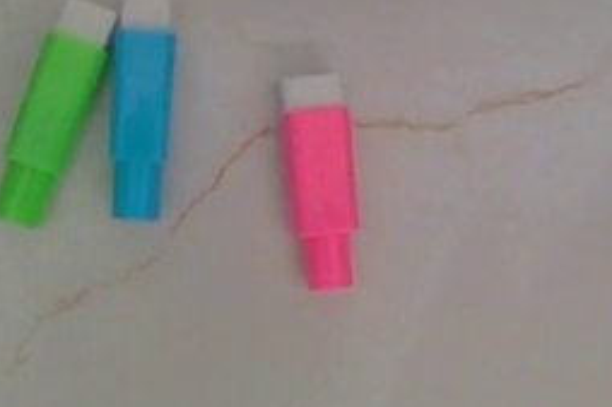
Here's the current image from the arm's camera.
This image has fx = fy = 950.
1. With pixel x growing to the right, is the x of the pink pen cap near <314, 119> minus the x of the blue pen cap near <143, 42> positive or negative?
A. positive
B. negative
A
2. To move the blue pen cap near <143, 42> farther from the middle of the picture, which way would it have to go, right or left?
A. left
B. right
A
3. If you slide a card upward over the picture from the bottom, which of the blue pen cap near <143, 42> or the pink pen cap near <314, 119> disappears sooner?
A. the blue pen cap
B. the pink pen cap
B
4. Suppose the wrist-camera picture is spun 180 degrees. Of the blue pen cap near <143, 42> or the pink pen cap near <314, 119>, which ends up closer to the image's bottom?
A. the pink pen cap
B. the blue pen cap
B
